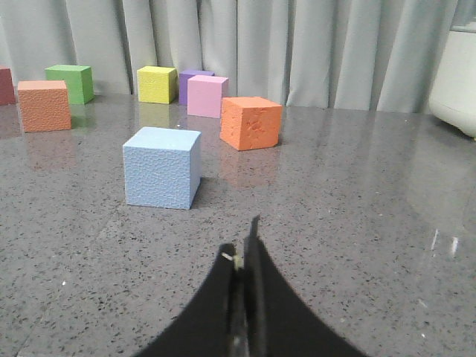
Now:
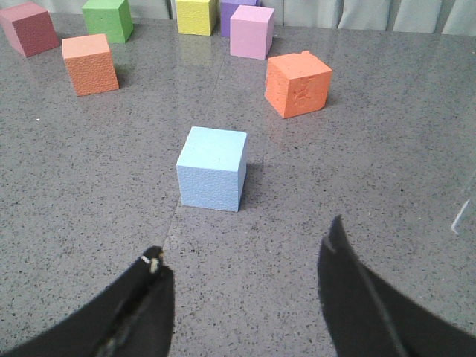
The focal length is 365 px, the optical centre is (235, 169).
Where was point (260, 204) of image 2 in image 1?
[214, 204]
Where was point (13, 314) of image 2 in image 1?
out of view
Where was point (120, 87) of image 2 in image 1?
[73, 128]
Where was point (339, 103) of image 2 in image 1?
[291, 143]
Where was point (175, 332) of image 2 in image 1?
[101, 309]
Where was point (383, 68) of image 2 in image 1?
[329, 126]
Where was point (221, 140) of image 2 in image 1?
[173, 135]
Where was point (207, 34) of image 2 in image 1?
[166, 102]
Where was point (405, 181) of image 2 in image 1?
[362, 190]
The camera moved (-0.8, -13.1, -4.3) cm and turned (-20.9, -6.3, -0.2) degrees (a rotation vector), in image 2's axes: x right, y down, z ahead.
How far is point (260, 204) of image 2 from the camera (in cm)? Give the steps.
Match in image 1: (214, 204)
Lens distortion: small
Corrected for the turn = (214, 204) rotated by (20.9, 6.3, 0.2) degrees = (255, 68)
Disparity in y = 68 - 204 = -136 px
Pixels from centre = 68 - 169 = -101 px
Depth = (focal length × move down - pixels from centre × move ahead) / disparity = (365 × (-13.1) - (-101) × (-4.3)) / (-136) = (-4781.5 - 434.3) / (-136) = -5215.8 / (-136) = 38.4 cm
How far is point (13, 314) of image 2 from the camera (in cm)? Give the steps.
Match in image 1: out of view, so can't triangulate
Estimated depth ≈ 30.1 cm
